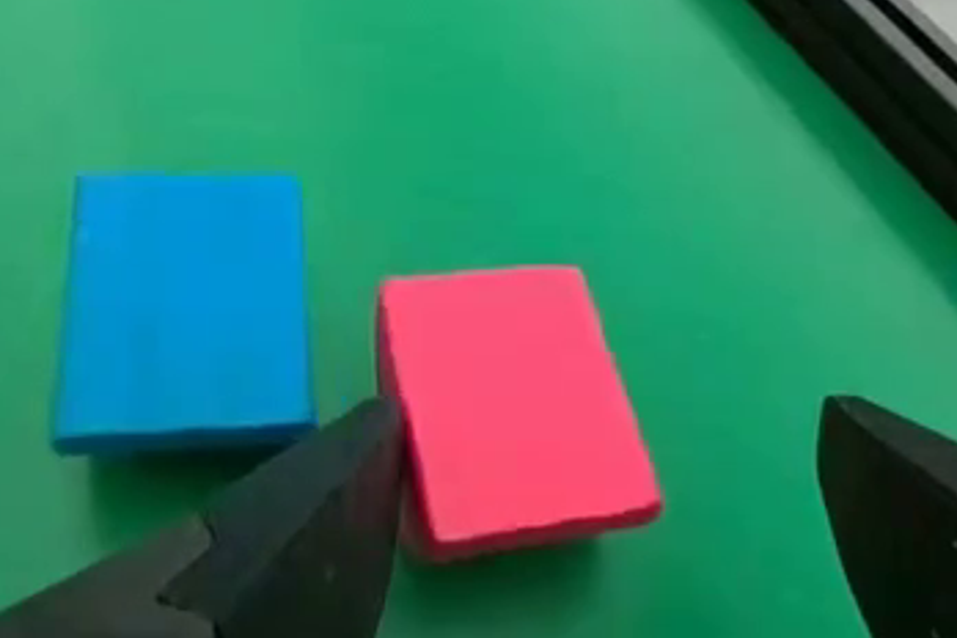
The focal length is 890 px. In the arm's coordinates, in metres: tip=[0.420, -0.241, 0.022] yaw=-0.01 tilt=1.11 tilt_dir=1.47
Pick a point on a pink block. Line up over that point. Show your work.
Pink block: at (512, 405)
Spot straight below the gripper: (606, 436)
Gap right in the image: about -0.012 m
Gap up in the image: about 0.003 m
Image right, in the arm's axes = (cos(yaw), sin(yaw)) = (cos(-0.01), sin(-0.01)) = (1.000, -0.010)
Image up, in the arm's axes = (-sin(yaw), cos(yaw)) = (0.010, 1.000)
Move = gap right * image right + gap up * image up = -0.012 * (1.000, -0.010) + 0.003 * (0.010, 1.000) = (-0.012, 0.003) m
New position = tip + move = (0.420, -0.241) + (-0.012, 0.003) = (0.408, -0.238) m
Distance to move = sqrt((-0.012)^2 + 0.003^2) = 0.012 m
Already lined up (within 0.02 m)? 0.012 < 0.02, so yes
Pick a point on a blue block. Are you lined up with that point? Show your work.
Blue block: at (182, 312)
Spot straight below the gripper: (606, 436)
Gap right in the image: about -0.054 m
Gap up in the image: about 0.012 m
Image right, in the arm's axes = (cos(yaw), sin(yaw)) = (cos(-0.01), sin(-0.01)) = (1.000, -0.010)
Image up, in the arm's axes = (-sin(yaw), cos(yaw)) = (0.010, 1.000)
Move = gap right * image right + gap up * image up = -0.054 * (1.000, -0.010) + 0.012 * (0.010, 1.000) = (-0.054, 0.013) m
New position = tip + move = (0.420, -0.241) + (-0.054, 0.013) = (0.366, -0.228) m
Distance to move = sqrt((-0.054)^2 + 0.013^2) = 0.056 m
Lined up (within 0.02 m)? 0.056 >= 0.02, so no
